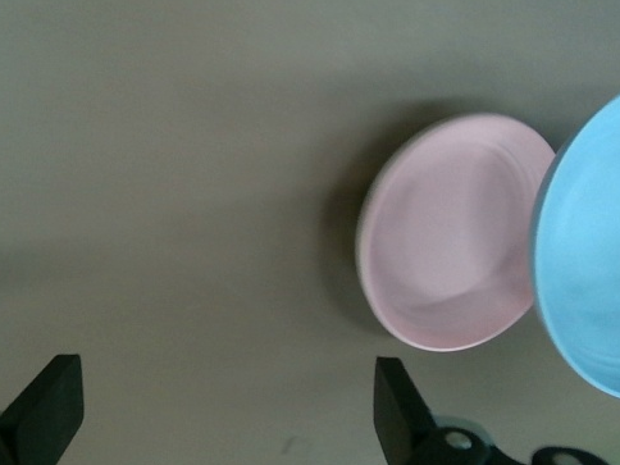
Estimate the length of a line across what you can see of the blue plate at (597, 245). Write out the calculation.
Actual span ≈ 19.2 cm
Opposite edges: (598, 112), (598, 387)
Apparent span = 387 - 112 = 275 px
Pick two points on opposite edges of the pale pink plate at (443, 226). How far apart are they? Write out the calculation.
Actual span ≈ 18.9 cm
Opposite edges: (432, 350), (467, 116)
Apparent span = sqrt((467 - 432)^2 + (350 - 116)^2) = 237 px
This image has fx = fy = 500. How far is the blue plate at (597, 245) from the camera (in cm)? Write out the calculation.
Depth = focal length * actual span / apparent span = 500 * 19.2 / 275 = 34.9 cm
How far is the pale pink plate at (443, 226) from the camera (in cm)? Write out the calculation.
Depth = focal length * actual span / apparent span = 500 * 18.9 / 237 = 39.9 cm
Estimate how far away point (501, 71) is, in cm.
40.3
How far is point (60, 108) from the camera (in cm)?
32.9
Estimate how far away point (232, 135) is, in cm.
36.1
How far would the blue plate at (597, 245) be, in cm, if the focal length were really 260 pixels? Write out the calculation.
Depth = focal length * actual span / apparent span = 260 * 19.2 / 275 = 18.2 cm
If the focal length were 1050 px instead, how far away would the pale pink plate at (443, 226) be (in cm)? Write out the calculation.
Depth = focal length * actual span / apparent span = 1050 * 18.9 / 237 = 83.7 cm
